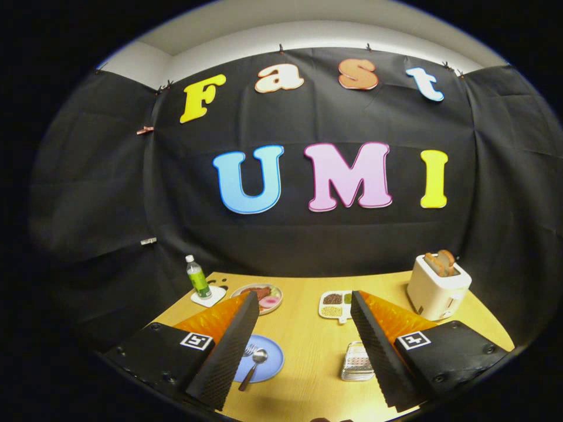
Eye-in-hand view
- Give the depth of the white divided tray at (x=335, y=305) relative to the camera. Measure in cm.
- 53.8 centimeters
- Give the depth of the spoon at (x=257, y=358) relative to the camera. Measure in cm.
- 33.5 centimeters
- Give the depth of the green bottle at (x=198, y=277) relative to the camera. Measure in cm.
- 64.7 centimeters
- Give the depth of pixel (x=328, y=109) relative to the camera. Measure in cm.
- 70.2 centimeters
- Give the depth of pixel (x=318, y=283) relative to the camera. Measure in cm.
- 72.3 centimeters
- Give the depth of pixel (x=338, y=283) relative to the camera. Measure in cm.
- 69.3 centimeters
